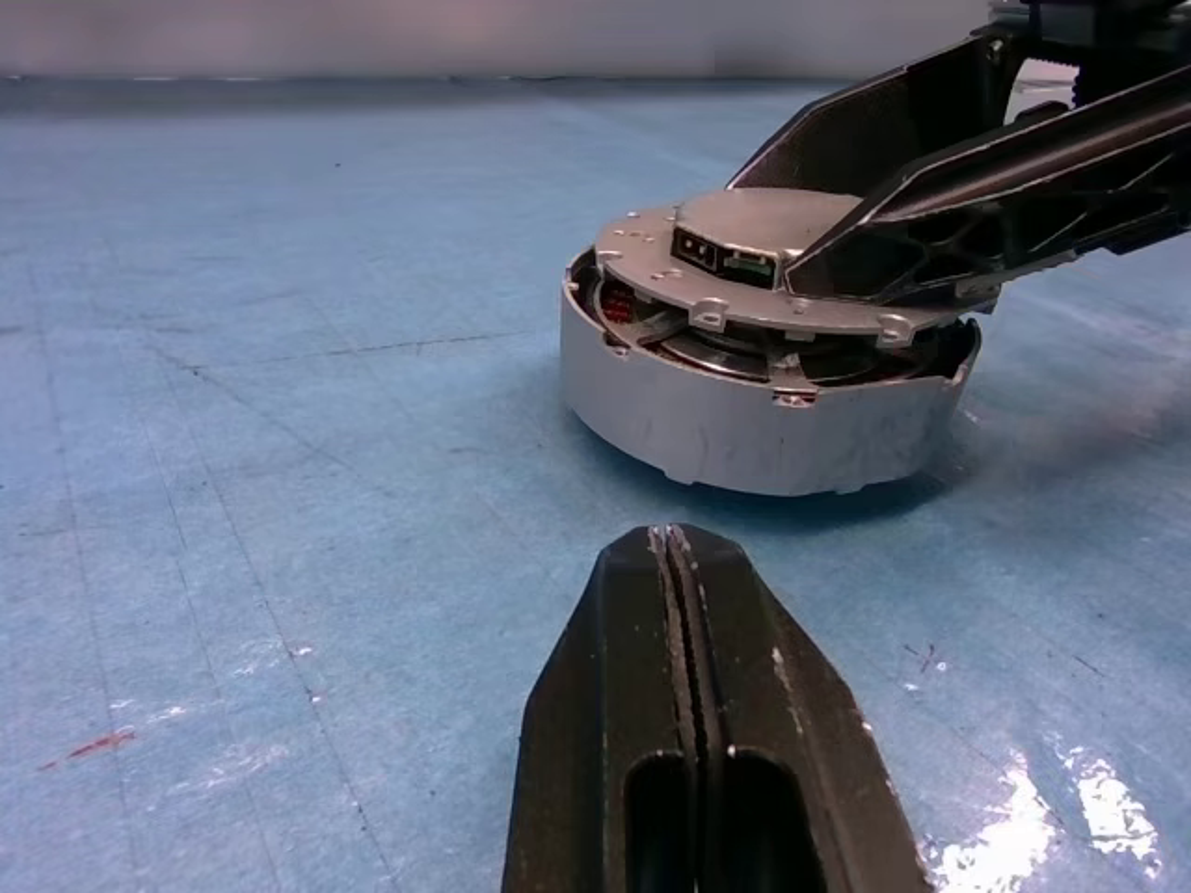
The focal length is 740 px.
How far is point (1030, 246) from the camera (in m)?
0.127
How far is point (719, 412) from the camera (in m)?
0.135
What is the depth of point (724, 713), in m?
0.064
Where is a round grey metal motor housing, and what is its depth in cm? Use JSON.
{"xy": [737, 386], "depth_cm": 13.2}
